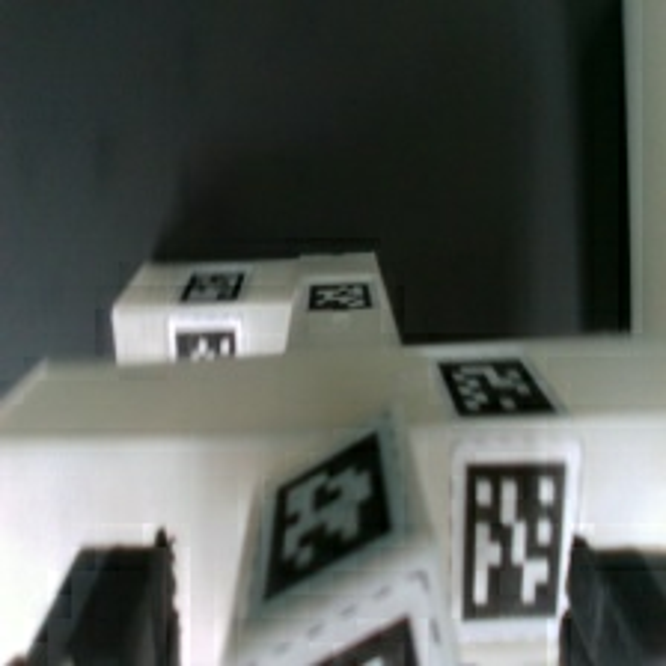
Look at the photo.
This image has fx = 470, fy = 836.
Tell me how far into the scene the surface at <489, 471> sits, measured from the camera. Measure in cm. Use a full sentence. The range from the camera to the surface at <489, 471> is 9.1 cm.
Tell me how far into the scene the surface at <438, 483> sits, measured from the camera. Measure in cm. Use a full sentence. The range from the camera to the surface at <438, 483> is 9.1 cm.
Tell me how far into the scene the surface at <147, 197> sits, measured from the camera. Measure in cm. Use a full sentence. The range from the camera to the surface at <147, 197> is 18.0 cm.
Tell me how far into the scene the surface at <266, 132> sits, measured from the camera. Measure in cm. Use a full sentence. The range from the camera to the surface at <266, 132> is 17.7 cm.
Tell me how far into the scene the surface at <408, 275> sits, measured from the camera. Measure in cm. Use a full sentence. The range from the camera to the surface at <408, 275> is 18.6 cm.
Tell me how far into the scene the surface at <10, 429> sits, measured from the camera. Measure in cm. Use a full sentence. The range from the camera to the surface at <10, 429> is 9.7 cm.
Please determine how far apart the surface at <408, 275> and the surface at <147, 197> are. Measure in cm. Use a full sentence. The vector from the surface at <408, 275> to the surface at <147, 197> has a length of 10.3 cm.
